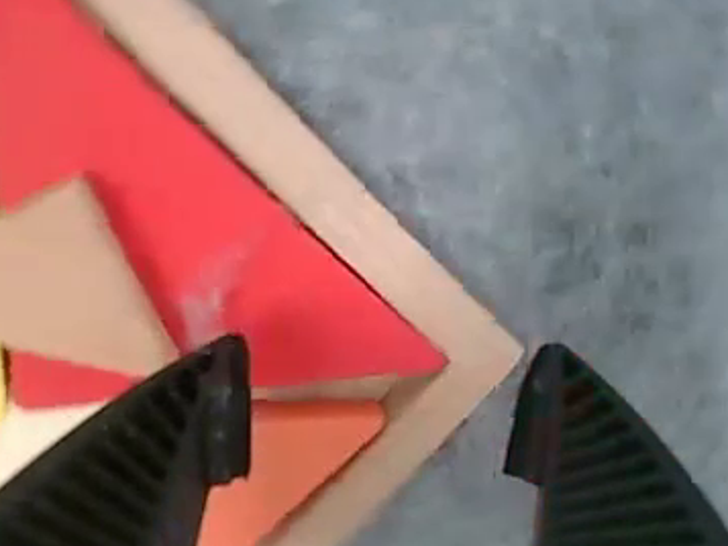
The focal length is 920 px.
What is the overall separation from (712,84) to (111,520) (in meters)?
0.127

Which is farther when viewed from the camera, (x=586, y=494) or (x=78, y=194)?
(x=78, y=194)

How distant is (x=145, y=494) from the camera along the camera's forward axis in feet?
0.325

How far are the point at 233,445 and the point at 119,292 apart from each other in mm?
33

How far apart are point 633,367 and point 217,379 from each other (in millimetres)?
93

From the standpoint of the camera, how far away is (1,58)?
12.1cm

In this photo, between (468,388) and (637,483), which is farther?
(468,388)

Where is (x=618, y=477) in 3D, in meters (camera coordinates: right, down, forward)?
(0.028, 0.022, 0.104)

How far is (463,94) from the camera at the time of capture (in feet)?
0.499

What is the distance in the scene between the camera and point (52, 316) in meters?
0.134

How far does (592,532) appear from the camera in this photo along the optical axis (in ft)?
0.312

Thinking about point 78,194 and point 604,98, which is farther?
point 604,98

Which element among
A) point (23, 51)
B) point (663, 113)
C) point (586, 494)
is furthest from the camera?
point (663, 113)

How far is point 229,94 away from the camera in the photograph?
0.434 ft

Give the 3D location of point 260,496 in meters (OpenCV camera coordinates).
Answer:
(-0.017, 0.037, 0.153)

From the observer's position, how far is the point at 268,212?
0.138 meters

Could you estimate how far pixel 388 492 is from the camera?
0.523ft

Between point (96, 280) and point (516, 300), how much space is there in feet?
0.243

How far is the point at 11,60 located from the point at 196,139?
2.7 cm

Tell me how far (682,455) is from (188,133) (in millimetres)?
118

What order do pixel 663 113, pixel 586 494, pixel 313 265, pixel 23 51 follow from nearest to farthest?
pixel 586 494, pixel 23 51, pixel 313 265, pixel 663 113

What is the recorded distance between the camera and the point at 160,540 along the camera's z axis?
0.093 m

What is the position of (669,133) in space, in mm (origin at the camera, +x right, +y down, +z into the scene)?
(54, -25, 165)
